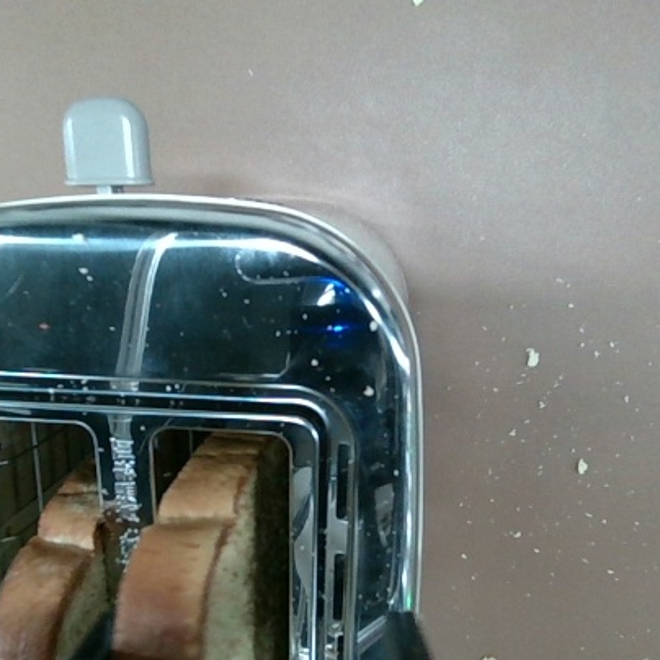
If a crop mistakenly cut the toaster out of the photo, which half was kept, right or left?
(A) left (B) right
Answer: B
If the camera pans steadily, which direction, right or left, makes the toaster drop out of view soonest?
(A) right (B) left
Answer: A
